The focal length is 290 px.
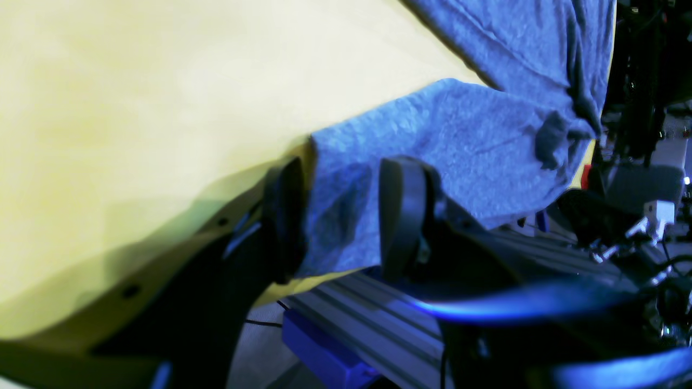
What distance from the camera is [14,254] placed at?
73 mm

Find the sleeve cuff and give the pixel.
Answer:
(346, 216)

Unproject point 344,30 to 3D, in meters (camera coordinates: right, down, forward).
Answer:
(-0.003, -0.073, 0.128)

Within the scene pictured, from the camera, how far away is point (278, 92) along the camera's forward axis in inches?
4.44

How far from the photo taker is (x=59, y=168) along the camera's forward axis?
2.96 inches

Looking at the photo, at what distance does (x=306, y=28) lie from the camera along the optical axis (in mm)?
115

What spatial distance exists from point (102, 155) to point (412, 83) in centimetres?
14.4

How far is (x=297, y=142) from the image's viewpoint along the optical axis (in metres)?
0.124

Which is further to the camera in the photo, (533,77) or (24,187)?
(533,77)

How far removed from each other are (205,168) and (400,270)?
0.243 feet

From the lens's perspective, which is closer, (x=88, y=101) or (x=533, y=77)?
(x=88, y=101)

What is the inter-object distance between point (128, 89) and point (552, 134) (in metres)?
0.377

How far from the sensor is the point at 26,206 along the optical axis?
7.2cm

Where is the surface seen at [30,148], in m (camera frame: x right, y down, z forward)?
(-0.079, -0.012, 0.071)

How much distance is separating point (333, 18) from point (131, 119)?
86mm

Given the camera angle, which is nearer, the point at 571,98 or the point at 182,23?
the point at 182,23

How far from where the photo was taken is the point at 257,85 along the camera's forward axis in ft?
0.348

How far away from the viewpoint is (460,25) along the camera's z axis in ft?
0.608
